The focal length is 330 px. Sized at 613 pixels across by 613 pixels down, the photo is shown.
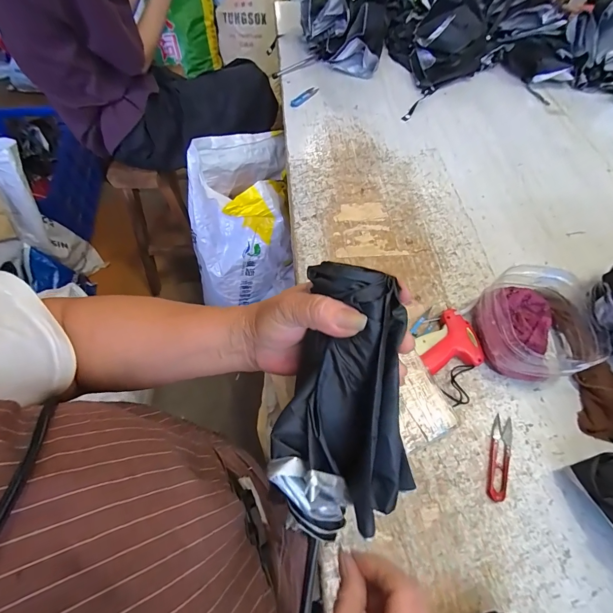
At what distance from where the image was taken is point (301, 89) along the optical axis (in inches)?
37.00

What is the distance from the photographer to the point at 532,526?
0.422 m

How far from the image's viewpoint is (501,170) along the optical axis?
2.592 feet

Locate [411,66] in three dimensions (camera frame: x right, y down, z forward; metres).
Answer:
(0.321, -0.737, 1.008)

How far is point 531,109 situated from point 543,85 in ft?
0.592

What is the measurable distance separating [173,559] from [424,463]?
370mm

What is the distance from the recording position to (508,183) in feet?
2.499

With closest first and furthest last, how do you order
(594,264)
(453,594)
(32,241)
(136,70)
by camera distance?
(453,594)
(594,264)
(136,70)
(32,241)

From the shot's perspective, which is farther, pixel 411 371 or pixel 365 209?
pixel 365 209

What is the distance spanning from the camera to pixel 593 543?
41.6 cm

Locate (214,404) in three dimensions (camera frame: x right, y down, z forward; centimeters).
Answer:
(-29.8, 31.7, 105.8)

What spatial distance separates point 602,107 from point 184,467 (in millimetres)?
1416

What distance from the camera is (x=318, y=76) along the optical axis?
1009mm

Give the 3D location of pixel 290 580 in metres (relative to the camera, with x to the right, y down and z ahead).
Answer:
(-0.015, 0.262, 0.315)

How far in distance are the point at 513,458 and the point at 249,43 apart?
8.794ft

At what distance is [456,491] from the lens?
0.438 meters

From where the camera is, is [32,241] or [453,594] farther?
[32,241]

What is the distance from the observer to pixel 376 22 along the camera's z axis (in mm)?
946

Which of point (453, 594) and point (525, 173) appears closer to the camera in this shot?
point (453, 594)

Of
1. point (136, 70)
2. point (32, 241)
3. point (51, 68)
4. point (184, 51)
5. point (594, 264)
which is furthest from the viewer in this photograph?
point (184, 51)

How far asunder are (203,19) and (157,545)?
276.5 centimetres

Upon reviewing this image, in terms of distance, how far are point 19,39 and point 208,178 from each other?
44.6cm

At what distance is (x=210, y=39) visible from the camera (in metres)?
2.165
